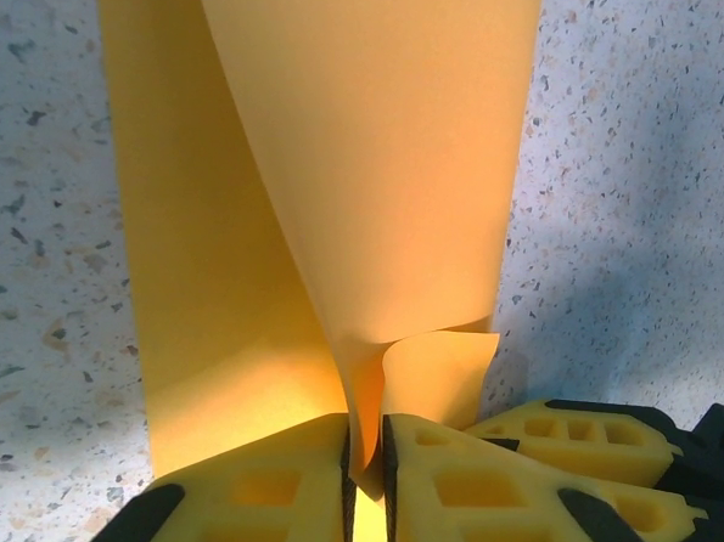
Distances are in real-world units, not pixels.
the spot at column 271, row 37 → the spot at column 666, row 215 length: 7 in
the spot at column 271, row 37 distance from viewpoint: 4 in
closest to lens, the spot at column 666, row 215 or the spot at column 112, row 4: The spot at column 112, row 4
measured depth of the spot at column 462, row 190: 5 in
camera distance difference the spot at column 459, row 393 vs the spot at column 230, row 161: 2 in
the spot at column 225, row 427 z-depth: 4 in
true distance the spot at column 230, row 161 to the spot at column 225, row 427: 2 in
